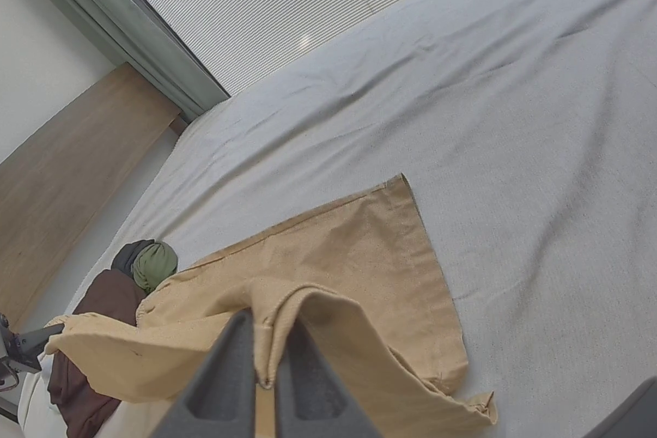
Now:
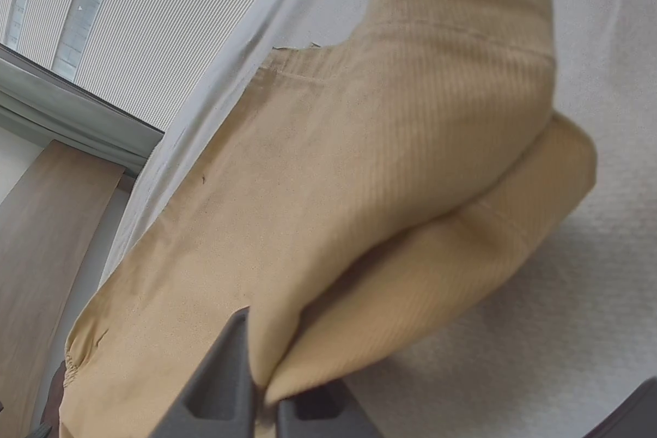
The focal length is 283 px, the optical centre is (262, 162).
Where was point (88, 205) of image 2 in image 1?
[140, 133]
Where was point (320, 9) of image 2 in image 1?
[416, 137]
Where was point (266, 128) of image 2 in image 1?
[357, 212]
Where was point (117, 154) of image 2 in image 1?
[179, 96]
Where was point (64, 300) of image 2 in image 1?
[97, 210]
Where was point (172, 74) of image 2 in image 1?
[256, 48]
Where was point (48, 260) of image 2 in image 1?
[93, 171]
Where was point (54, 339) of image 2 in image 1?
[79, 240]
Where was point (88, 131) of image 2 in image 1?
[162, 67]
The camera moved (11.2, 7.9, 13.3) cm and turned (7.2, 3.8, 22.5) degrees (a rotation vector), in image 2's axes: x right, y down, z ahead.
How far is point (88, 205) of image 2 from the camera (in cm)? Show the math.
Match in image 1: (140, 133)
Lens distortion: too large to triangulate
Estimated depth ≈ 107.2 cm
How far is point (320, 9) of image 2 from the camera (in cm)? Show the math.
Match in image 1: (416, 137)
Lens distortion: too large to triangulate
Estimated depth ≈ 23.8 cm
